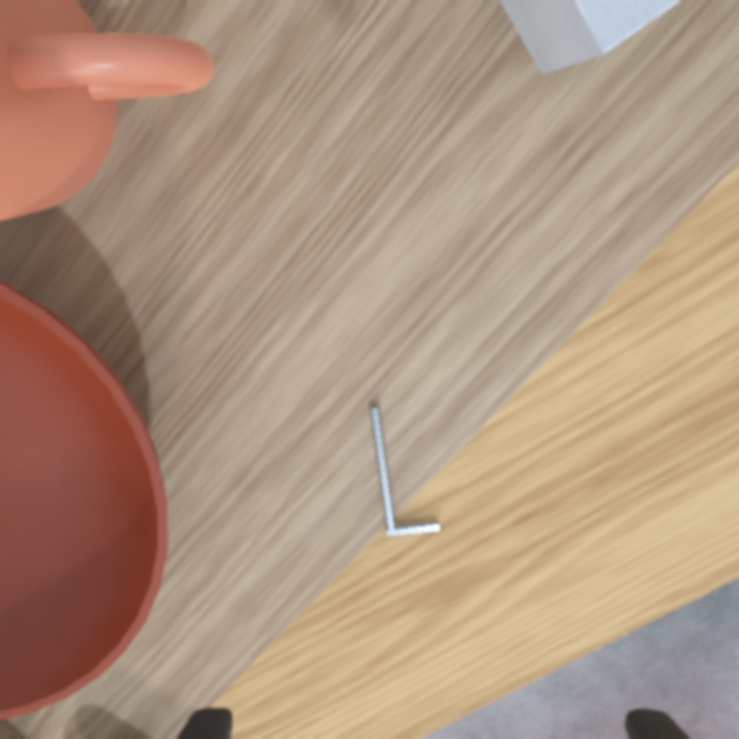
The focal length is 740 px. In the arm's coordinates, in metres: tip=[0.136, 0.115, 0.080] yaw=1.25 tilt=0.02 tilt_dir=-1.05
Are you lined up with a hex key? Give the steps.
Hex key: at (387, 482)
Where the gripper would land: (388, 380)
Offset right in the picture ≈ 0.001 m
Offset up in the picture ≈ -0.035 m
Picture right, in the arm's axes = (cos(yaw), sin(yaw)) = (cos(1.25), sin(1.25)) = (0.315, 0.949)
Picture up, in the arm's axes = (-sin(yaw), cos(yaw)) = (-0.949, 0.315)
Move = offset right · picture right + offset up · picture up = 0.001 · (0.315, 0.949) + (-0.035) · (-0.949, 0.315) = (0.034, -0.010) m
Goal = tip + move = (0.136, 0.115) + (0.034, -0.010) = (0.170, 0.105) m
Length of the move = √(0.034² + (-0.010)²) = 0.035 m
Lined up (within 0.02 m)? 0.035 ≥ 0.02, so no
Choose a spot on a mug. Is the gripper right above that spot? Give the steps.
Mug: at (10, 116)
Where the gripper would land: (388, 380)
Offset right in the picture ≈ -0.082 m
Offset up in the picture ≈ 0.081 m
Picture right, in the arm's axes = (cos(yaw), sin(yaw)) = (cos(1.25), sin(1.25)) = (0.315, 0.949)
Picture up, in the arm's axes = (-sin(yaw), cos(yaw)) = (-0.949, 0.315)
Move = offset right · picture right + offset up · picture up = -0.082 · (0.315, 0.949) + 0.081 · (-0.949, 0.315) = (-0.103, -0.052) m
Goal = tip + move = (0.136, 0.115) + (-0.103, -0.052) = (0.033, 0.063) m
Length of the move = √((-0.103)² + (-0.052)²) = 0.115 m
Lined up (within 0.02 m)? 0.115 ≥ 0.02, so no
